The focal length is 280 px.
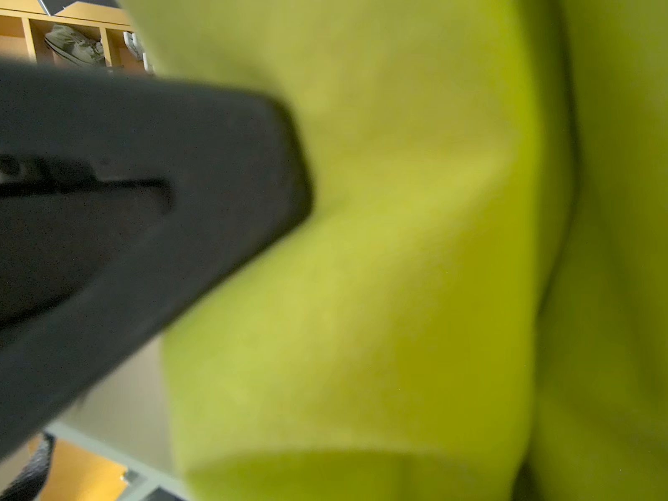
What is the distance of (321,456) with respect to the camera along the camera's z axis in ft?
0.157

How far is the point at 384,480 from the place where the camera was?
48 millimetres

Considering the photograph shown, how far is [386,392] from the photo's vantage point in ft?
0.144

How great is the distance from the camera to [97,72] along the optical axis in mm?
35

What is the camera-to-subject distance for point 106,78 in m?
0.035

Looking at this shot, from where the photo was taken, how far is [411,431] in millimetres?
45
